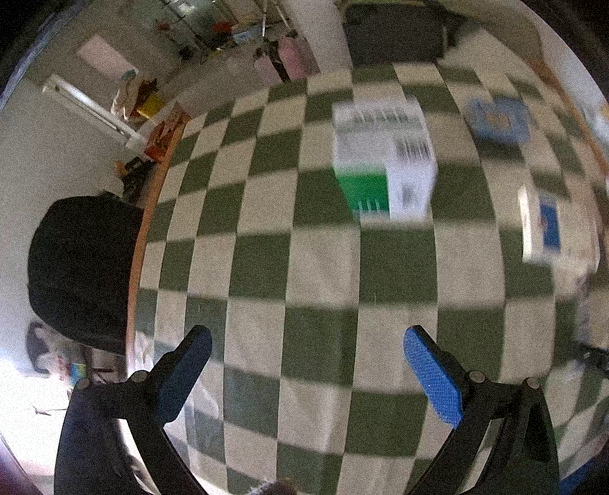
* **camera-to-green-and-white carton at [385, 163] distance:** 139 mm.
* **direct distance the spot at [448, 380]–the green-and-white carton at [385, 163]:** 131 mm.
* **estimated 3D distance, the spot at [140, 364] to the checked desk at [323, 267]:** 333 mm.
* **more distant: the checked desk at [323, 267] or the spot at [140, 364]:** The spot at [140, 364].
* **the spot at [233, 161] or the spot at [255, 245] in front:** The spot at [255, 245].
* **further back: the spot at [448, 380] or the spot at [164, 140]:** The spot at [164, 140].
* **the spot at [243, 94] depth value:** 1505 mm.
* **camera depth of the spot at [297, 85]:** 314 mm.
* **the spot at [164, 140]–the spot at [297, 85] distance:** 1670 mm.
